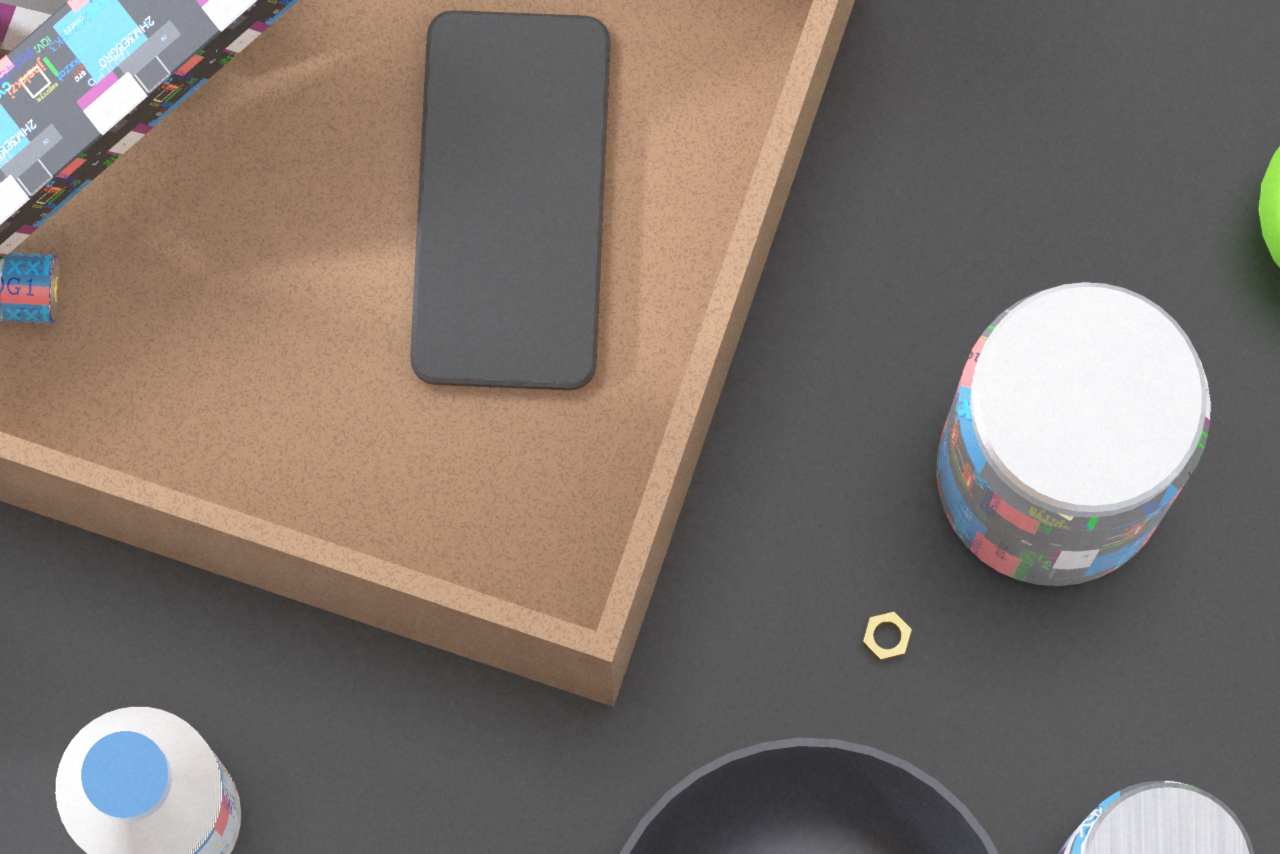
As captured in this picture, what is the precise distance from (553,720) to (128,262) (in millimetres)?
238

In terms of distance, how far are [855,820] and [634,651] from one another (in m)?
0.106

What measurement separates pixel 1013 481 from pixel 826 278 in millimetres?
190

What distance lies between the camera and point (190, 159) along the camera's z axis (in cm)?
175.0

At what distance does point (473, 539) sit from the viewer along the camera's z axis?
5.650ft

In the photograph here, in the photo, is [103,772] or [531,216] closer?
[103,772]

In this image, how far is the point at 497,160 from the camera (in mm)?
1741

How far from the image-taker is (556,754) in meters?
1.710

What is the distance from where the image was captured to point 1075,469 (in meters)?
1.579

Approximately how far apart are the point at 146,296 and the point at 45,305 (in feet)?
0.140

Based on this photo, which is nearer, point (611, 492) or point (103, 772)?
point (103, 772)

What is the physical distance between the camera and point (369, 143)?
1.751m

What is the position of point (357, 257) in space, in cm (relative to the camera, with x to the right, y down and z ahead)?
(-10.7, -6.4, 174.3)

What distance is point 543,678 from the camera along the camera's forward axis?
1701mm

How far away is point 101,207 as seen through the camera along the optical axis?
1.746 meters

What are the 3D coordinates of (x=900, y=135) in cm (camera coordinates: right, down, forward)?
(10.0, -11.1, 175.5)
